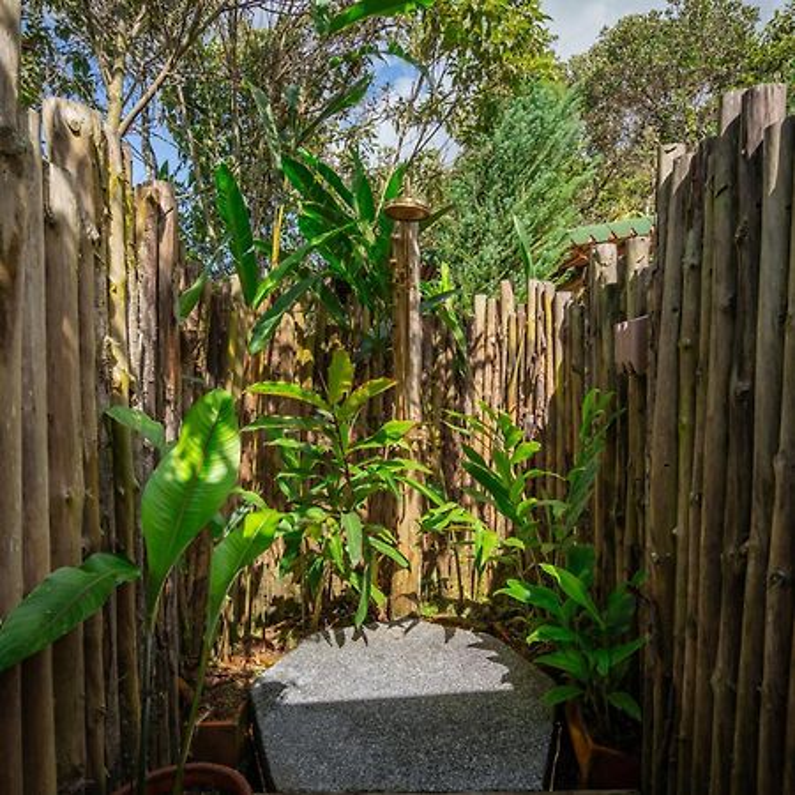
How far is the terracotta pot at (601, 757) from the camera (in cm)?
185.0
